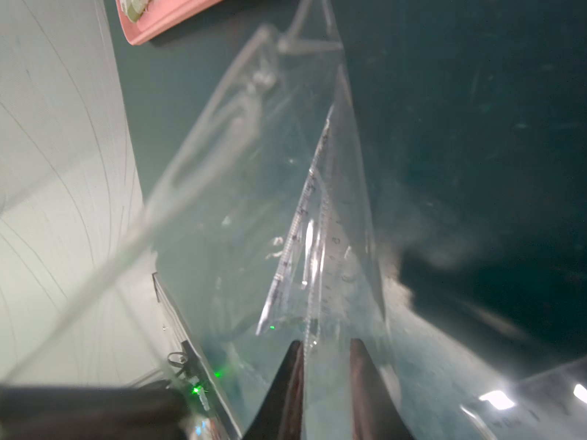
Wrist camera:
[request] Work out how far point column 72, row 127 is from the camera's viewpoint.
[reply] 0.451 metres.
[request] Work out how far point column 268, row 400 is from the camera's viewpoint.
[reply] 0.069 metres.
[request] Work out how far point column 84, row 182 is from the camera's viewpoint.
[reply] 0.487 metres.
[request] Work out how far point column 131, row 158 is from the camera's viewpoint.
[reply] 0.511 metres.
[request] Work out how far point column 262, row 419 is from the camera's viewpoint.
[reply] 0.063 metres.
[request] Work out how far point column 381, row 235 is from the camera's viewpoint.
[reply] 0.104 metres.
